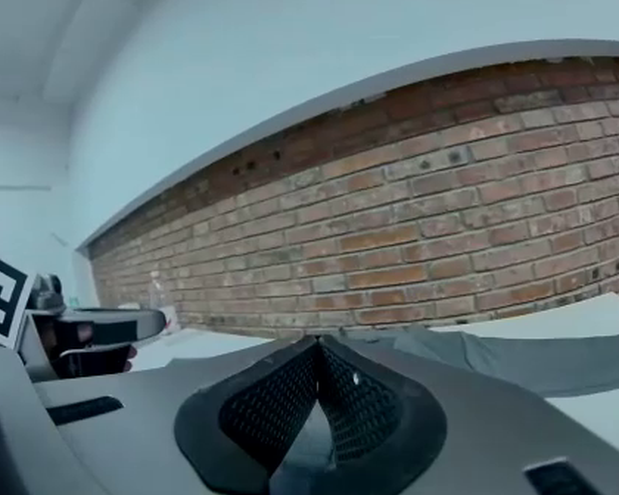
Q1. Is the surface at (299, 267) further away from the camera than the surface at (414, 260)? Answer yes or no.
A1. yes

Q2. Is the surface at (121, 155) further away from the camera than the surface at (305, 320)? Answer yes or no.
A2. yes

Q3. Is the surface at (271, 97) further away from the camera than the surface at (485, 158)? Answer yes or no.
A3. yes

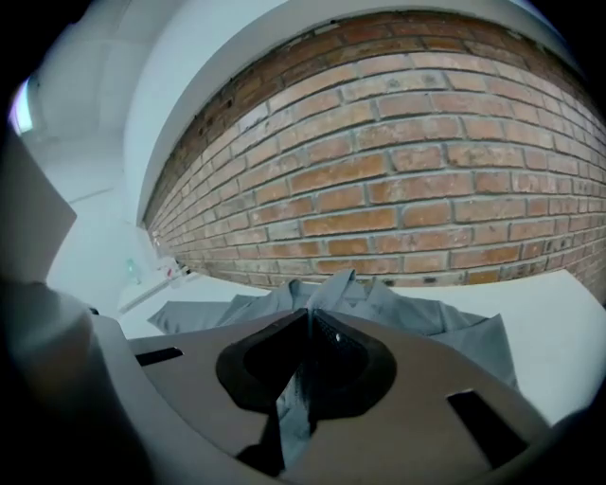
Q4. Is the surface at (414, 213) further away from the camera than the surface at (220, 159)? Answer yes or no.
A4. no

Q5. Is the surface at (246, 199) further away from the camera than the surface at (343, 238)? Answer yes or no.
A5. yes

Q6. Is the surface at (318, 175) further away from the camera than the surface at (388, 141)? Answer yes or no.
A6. yes

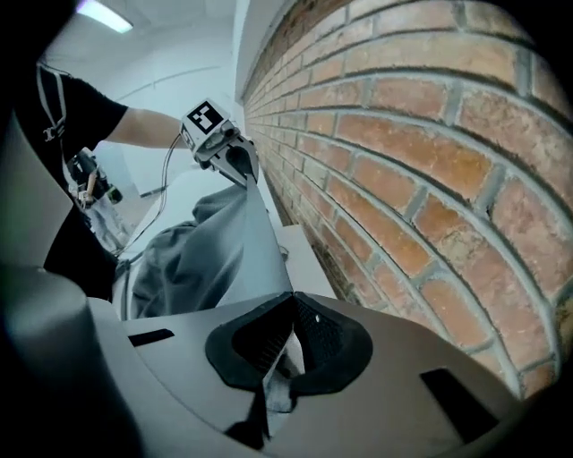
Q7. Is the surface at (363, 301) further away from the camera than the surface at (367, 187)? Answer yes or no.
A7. yes

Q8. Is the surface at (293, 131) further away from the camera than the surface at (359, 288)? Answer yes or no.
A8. yes

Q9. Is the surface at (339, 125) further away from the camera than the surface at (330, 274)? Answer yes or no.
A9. no

